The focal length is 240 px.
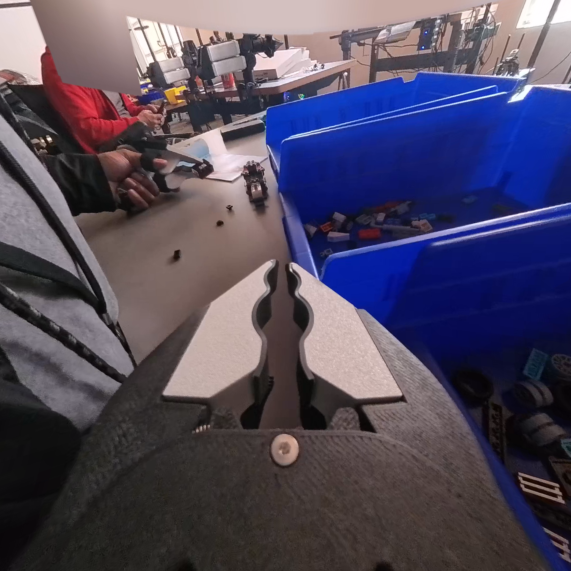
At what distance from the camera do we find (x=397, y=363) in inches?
2.94

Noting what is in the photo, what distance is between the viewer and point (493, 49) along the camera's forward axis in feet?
8.018

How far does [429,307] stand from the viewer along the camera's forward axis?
0.453 ft

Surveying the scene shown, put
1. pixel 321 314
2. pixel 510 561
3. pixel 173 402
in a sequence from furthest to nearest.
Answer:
pixel 321 314, pixel 173 402, pixel 510 561

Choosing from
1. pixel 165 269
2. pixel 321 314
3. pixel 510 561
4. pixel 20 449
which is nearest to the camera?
pixel 510 561

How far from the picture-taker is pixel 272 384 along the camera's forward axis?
181 millimetres

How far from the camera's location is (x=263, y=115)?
0.823 m

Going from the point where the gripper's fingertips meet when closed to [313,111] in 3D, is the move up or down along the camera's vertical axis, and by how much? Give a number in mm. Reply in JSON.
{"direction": "up", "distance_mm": 299}

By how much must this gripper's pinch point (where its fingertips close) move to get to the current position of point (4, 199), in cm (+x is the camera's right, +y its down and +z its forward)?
(-17.9, -4.0, 0.1)

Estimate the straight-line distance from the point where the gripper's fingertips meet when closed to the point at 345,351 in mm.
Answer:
86

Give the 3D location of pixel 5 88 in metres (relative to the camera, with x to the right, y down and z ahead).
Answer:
(-1.430, -1.007, 1.222)

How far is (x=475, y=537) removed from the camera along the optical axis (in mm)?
40

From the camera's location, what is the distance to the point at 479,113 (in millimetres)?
262

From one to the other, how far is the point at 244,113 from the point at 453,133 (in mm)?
1669

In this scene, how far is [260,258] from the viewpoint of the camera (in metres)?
0.294

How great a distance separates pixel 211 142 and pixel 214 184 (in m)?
0.333

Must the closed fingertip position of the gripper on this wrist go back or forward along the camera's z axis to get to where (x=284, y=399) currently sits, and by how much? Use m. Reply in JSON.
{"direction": "forward", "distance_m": 0.021}

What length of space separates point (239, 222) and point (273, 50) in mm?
1588

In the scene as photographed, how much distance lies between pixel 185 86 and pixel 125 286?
110.67 inches

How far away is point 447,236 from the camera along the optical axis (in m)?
0.117

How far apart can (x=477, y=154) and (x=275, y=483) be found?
0.391 meters

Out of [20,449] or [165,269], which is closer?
[20,449]

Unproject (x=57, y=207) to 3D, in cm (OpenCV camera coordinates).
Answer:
(-19.7, -6.7, 20.7)

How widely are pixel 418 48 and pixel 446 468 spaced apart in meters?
3.035

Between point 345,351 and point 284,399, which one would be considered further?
point 284,399

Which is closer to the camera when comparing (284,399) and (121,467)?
(121,467)

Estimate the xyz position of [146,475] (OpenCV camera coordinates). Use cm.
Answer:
(-2.7, 3.7, 4.6)
